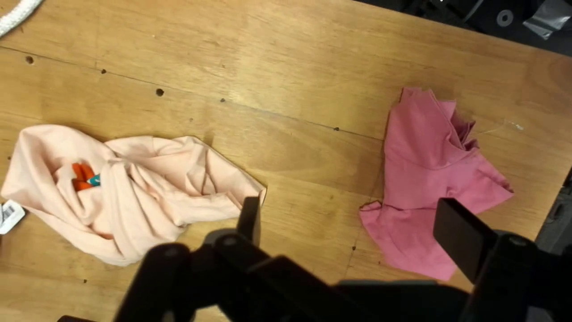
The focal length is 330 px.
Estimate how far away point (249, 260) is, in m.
0.103
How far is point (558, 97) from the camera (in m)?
0.385
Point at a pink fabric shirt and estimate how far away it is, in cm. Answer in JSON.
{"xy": [438, 167], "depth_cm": 34.6}
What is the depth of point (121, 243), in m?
0.428
